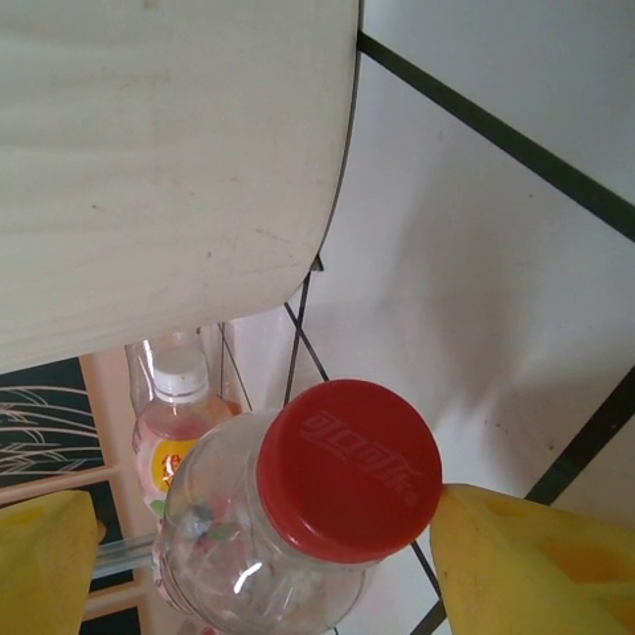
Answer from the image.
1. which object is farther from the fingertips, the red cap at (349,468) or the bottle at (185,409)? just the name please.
The bottle
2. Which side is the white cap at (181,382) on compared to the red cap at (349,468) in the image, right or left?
Left
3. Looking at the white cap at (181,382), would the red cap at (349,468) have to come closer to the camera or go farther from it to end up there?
Farther
